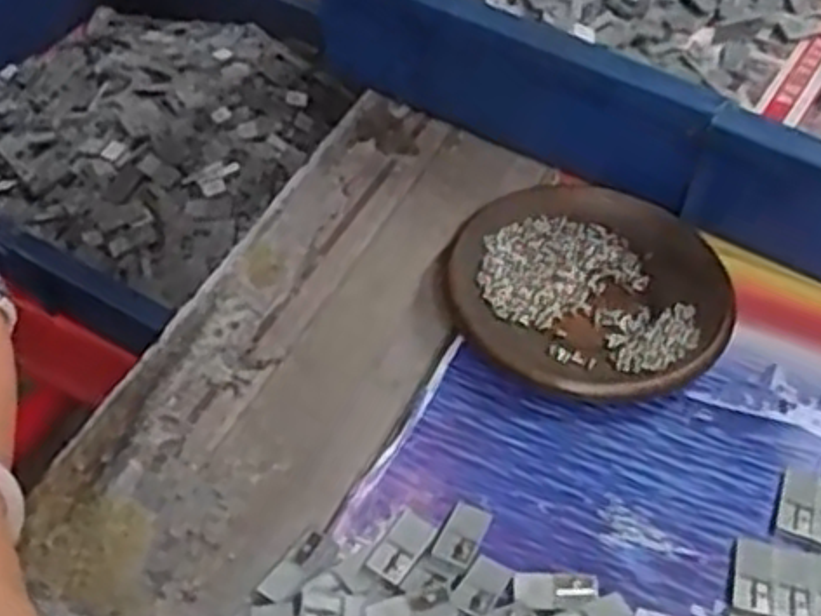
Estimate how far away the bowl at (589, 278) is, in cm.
44.2
